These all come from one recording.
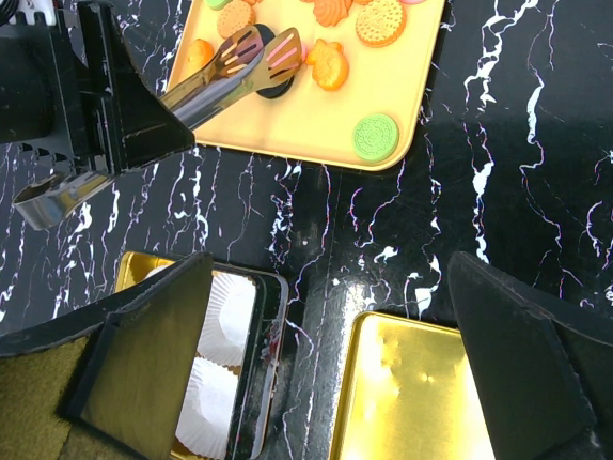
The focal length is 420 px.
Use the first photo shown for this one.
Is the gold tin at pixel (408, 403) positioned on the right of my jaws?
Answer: yes
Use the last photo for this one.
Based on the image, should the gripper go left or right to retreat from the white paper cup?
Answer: right
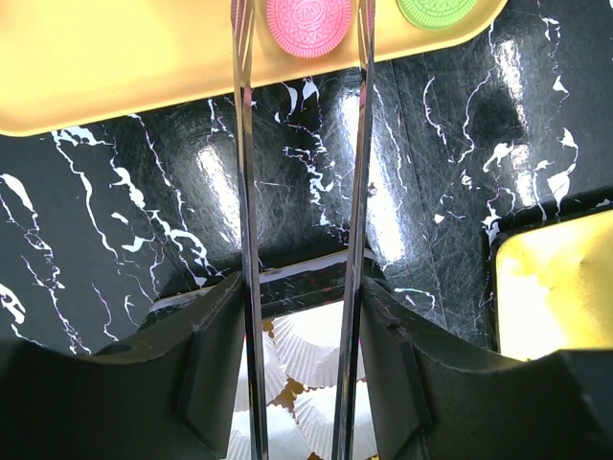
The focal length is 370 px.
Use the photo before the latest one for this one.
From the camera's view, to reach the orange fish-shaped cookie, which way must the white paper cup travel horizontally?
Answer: right
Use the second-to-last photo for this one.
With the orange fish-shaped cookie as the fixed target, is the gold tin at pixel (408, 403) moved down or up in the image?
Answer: up
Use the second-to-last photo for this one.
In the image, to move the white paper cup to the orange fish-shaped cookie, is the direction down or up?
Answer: up
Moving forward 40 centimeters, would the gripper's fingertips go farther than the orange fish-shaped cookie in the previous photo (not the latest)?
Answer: yes
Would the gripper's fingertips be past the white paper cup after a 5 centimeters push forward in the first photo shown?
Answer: no
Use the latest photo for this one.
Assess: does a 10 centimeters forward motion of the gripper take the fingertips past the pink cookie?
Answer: no
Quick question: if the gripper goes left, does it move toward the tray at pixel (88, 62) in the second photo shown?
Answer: yes
